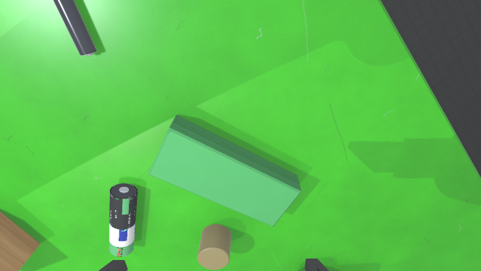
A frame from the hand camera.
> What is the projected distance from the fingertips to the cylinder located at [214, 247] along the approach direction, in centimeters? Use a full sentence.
Ignoring sideways offset, the cylinder located at [214, 247] is ahead of the fingertips along the gripper's axis by 11.3 centimeters.
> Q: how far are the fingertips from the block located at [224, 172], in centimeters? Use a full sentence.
The block located at [224, 172] lies roughly 12.3 centimeters from the fingertips.
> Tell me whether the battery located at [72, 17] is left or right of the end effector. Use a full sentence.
Measured against the claw, the battery located at [72, 17] lies left.
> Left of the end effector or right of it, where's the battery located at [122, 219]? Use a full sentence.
Compared with the jaws, the battery located at [122, 219] is off to the left.
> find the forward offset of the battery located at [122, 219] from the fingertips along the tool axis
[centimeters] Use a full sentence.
The axial distance from the jaws to the battery located at [122, 219] is 12.1 centimeters.
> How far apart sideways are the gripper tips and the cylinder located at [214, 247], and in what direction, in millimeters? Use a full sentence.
The off-center distance of the cylinder located at [214, 247] from the gripper centerline is 24 millimeters to the left.
